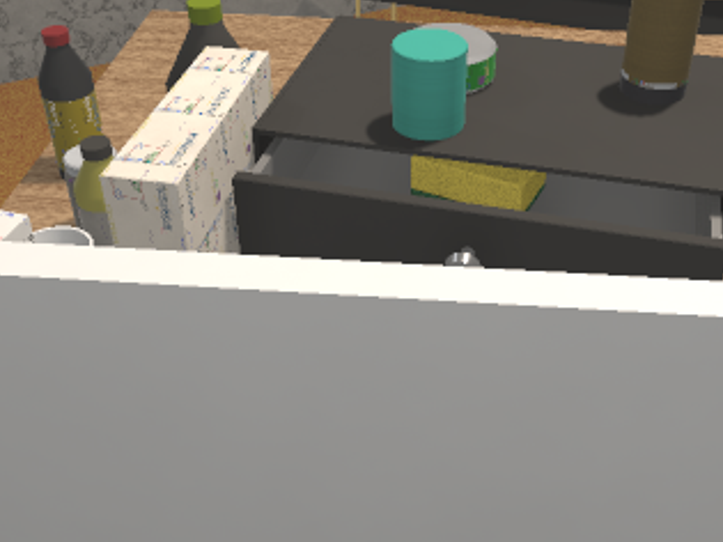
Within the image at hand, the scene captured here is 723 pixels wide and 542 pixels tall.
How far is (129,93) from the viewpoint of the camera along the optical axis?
1382mm

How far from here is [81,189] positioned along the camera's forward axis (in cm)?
97.4

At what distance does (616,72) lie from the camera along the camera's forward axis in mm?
855

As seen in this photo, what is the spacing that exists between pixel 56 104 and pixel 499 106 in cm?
57.5

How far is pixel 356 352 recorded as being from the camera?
360 mm

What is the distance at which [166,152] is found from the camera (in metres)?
0.681

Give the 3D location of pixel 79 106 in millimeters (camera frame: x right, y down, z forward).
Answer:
(-331, -194, 1137)

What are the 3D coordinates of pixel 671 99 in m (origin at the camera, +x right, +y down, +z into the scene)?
(0.269, -0.148, 0.804)

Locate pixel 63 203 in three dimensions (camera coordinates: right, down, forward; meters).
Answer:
(-0.355, -0.082, 1.163)

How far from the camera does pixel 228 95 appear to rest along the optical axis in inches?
29.42

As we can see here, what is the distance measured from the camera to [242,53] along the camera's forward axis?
2.642 ft

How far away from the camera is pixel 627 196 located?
0.839 meters

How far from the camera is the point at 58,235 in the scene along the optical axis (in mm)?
965
